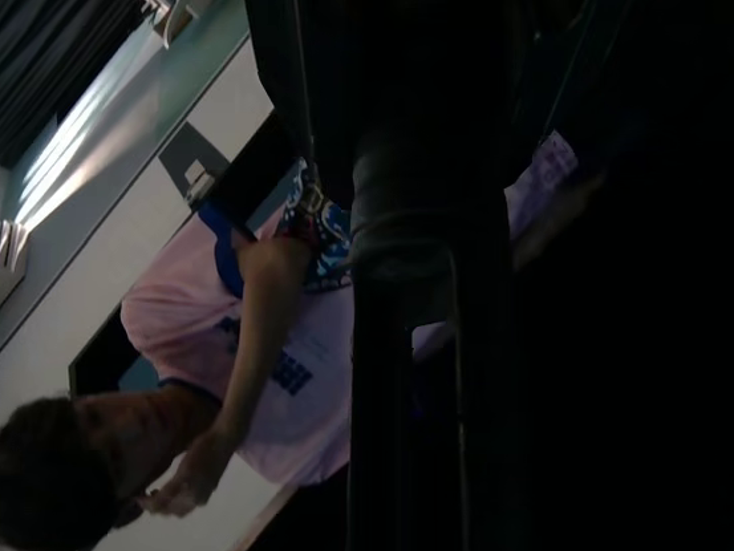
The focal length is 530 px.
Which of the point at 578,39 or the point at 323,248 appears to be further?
the point at 323,248

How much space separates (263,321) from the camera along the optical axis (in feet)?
2.491

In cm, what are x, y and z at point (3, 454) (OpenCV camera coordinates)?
(-43.7, 21.5, 63.2)

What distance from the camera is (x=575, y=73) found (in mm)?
70

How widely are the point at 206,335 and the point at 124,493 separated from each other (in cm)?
26.5

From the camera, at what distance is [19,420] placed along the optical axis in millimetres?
663

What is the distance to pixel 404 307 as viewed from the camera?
0.071m

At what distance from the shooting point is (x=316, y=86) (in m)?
0.070

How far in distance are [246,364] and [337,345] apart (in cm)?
13.9

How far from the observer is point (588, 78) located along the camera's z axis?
0.236 feet

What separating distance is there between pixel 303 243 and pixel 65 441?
0.398 m

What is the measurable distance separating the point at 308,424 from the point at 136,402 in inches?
10.20

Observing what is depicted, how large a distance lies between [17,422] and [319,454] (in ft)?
1.378

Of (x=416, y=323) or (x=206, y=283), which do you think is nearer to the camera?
(x=416, y=323)

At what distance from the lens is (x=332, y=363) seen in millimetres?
811

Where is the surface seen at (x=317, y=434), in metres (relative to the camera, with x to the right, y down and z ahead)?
(-0.077, 0.251, 0.836)

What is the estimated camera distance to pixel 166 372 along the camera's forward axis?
2.881ft

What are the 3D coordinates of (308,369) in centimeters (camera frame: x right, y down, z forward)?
(-9.0, 14.5, 82.0)

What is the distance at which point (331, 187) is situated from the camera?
0.276ft

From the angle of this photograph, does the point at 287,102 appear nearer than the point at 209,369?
Yes
